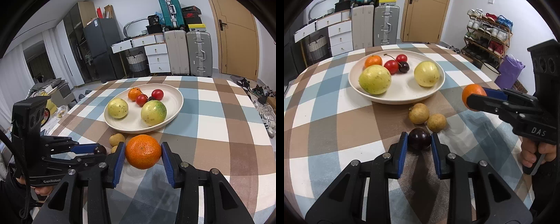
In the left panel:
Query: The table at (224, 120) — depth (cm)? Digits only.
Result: 20.7
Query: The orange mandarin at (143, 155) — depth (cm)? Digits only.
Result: 10.2
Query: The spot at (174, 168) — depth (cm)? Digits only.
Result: 7.4
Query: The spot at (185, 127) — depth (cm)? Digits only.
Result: 22.7
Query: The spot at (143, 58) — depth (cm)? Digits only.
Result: 212.5
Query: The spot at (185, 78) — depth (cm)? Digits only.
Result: 43.5
